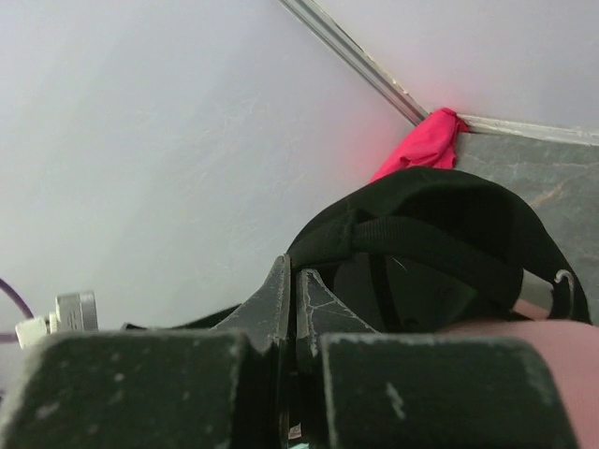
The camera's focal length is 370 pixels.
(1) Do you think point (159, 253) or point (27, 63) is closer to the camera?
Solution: point (27, 63)
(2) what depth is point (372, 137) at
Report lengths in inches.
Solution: about 31.3 in
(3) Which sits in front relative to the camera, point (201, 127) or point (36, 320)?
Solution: point (36, 320)
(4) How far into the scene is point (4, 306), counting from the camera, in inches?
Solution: about 26.6 in
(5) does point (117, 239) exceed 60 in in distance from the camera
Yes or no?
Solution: no
